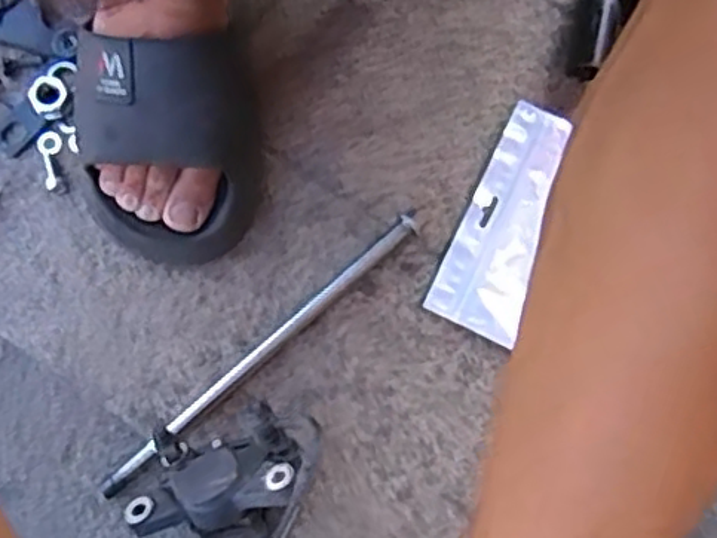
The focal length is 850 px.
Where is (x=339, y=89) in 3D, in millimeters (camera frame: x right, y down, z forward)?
(-13, -123, 588)

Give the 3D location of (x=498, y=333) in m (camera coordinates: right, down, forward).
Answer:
(0.090, 0.042, 0.551)

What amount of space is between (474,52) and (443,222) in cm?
12.4

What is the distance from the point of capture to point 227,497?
0.453 m

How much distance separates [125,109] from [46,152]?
0.084m

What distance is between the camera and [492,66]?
1.957ft

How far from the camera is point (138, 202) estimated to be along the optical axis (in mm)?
538

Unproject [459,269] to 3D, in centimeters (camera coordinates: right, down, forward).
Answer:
(6.6, 0.1, 56.3)

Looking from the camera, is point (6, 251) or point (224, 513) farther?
point (6, 251)

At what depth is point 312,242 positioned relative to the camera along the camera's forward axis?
0.568m

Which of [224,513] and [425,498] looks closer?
[224,513]

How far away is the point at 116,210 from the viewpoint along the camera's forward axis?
0.539 metres

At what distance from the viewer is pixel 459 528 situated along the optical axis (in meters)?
0.540

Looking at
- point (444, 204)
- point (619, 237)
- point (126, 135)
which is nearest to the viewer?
point (619, 237)

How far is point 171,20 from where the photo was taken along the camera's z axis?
50.8 cm

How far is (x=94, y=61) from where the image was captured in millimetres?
524

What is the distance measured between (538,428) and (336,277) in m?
0.332

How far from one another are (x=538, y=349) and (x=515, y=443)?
1.08 inches

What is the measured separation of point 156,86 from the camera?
518 mm

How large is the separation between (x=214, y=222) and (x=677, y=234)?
36.9cm

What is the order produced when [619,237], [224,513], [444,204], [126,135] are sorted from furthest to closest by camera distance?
[444,204], [126,135], [224,513], [619,237]

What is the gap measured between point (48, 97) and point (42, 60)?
36 millimetres
